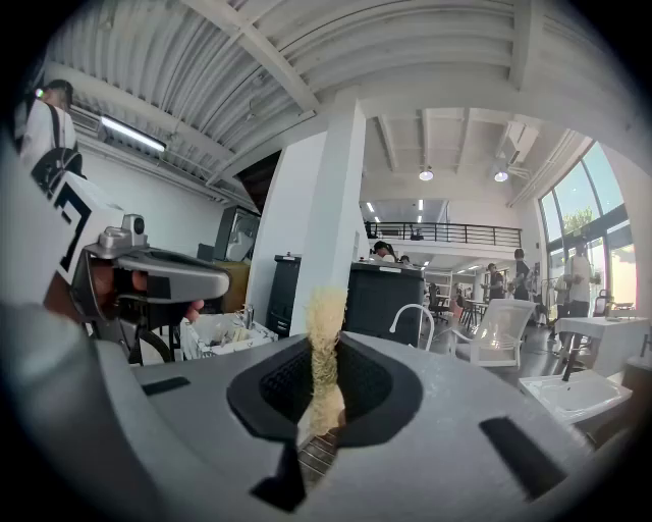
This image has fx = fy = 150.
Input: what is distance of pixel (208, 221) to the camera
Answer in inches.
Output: 122.3 in.
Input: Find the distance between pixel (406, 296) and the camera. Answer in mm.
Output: 899 mm.
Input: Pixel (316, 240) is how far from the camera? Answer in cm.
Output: 83.0 cm.
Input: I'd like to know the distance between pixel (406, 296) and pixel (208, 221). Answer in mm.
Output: 4239 mm.
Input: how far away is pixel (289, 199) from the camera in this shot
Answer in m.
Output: 1.727 m.
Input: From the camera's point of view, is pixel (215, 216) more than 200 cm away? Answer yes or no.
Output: Yes.
